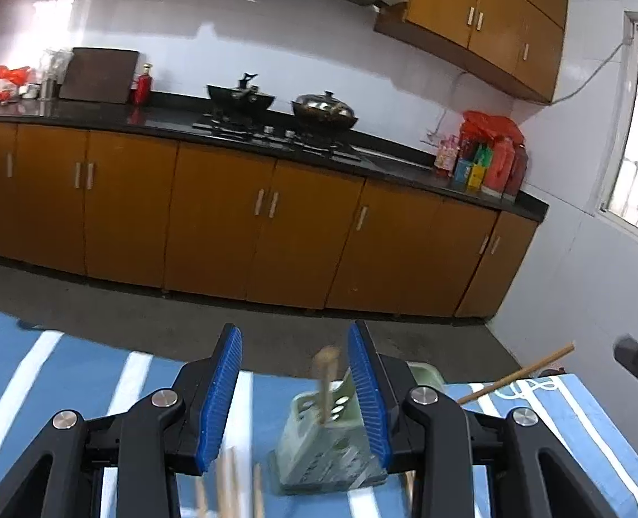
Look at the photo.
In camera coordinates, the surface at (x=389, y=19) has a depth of 1.419 meters.
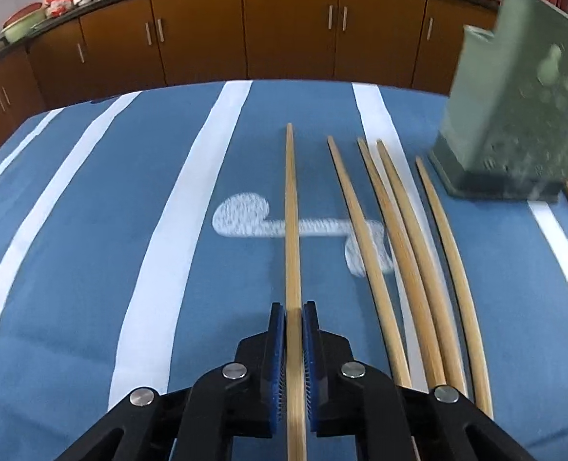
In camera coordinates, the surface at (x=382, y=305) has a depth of 0.130 meters.
